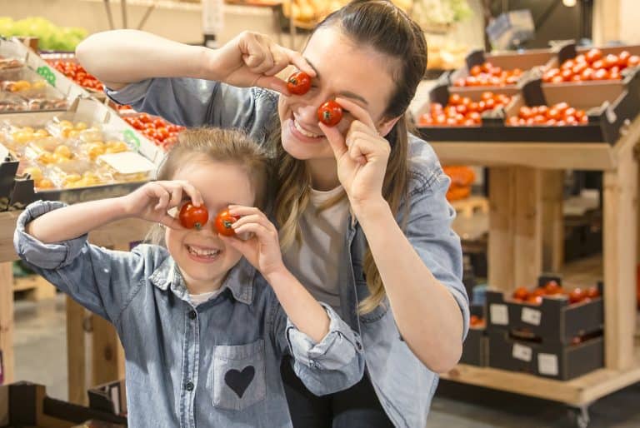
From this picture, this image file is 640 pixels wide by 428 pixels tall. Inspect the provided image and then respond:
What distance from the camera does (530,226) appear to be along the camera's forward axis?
4.75 m

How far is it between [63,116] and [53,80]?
22cm

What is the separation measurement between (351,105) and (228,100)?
458 millimetres

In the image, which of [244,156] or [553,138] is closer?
[244,156]

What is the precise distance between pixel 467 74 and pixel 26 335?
3104mm

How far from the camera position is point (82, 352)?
3305 mm

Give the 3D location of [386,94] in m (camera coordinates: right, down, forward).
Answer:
(0.12, -0.21, 1.61)

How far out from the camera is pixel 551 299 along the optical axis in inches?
157

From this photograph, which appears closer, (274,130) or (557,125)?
(274,130)

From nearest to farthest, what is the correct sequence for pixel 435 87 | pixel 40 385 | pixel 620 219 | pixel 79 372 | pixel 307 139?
1. pixel 307 139
2. pixel 40 385
3. pixel 79 372
4. pixel 620 219
5. pixel 435 87

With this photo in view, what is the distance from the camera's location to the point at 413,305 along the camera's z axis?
58.6 inches

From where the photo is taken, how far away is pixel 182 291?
1721 millimetres

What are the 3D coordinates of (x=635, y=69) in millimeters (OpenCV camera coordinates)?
(1415, -649, 4137)

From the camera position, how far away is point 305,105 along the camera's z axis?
157 cm

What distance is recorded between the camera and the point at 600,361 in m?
4.18

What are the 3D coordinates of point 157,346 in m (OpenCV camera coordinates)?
(-0.31, 0.25, 1.75)

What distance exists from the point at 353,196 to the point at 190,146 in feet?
1.26

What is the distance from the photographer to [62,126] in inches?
109

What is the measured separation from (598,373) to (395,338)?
8.75 feet

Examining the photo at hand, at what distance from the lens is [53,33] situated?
421 centimetres

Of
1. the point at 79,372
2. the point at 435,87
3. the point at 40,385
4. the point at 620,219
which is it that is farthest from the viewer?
the point at 435,87

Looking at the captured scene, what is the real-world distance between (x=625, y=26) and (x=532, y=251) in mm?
1942

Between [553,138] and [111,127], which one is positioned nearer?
[111,127]
